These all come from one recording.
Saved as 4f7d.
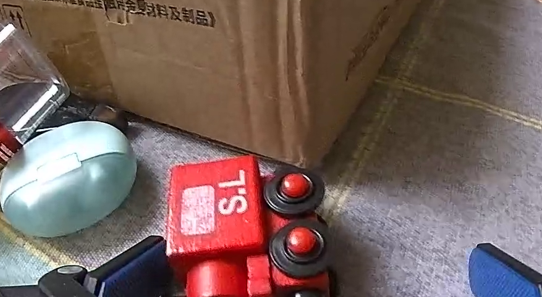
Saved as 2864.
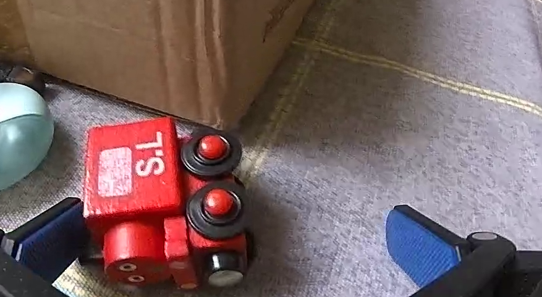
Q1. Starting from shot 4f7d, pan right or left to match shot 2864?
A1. right

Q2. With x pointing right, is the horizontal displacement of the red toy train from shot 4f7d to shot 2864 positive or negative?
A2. negative

